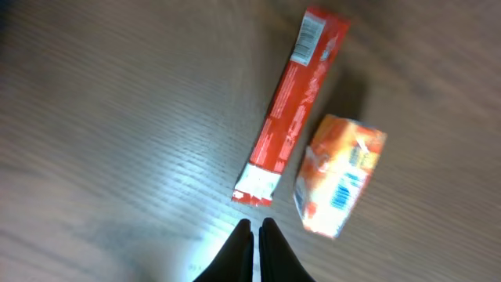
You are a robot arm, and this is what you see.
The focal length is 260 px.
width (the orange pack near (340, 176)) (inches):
2
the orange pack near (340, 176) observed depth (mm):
156
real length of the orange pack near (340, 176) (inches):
3
